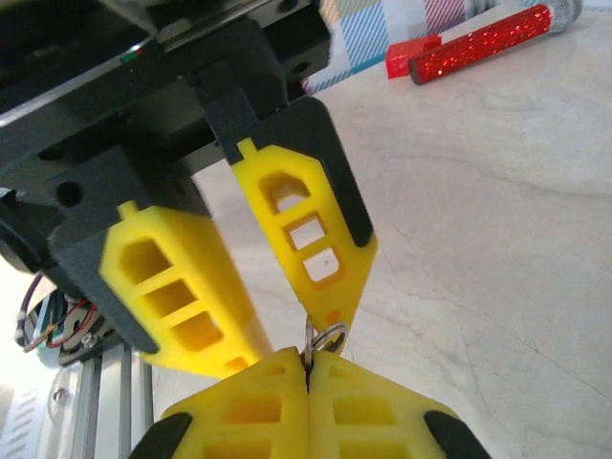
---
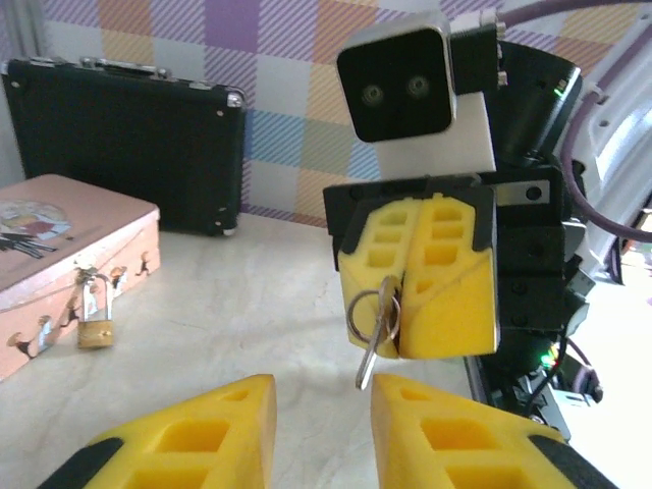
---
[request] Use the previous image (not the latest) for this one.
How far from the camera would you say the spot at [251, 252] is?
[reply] 38.9 centimeters
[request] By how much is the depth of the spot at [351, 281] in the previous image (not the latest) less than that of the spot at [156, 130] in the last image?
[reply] 41.6 centimeters
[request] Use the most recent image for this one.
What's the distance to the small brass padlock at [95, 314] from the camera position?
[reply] 43.3 centimeters
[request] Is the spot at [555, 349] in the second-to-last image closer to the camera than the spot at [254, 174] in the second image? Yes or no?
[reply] yes
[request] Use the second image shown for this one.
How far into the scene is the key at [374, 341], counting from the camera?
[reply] 11.4 centimeters
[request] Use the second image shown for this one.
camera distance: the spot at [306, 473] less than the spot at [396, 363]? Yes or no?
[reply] yes
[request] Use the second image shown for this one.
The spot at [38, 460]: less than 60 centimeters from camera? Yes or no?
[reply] yes
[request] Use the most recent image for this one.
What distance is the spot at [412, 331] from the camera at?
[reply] 11.0 centimeters
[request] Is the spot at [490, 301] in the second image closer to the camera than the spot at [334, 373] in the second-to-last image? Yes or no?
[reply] no
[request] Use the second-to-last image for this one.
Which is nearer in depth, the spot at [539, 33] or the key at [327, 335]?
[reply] the key at [327, 335]
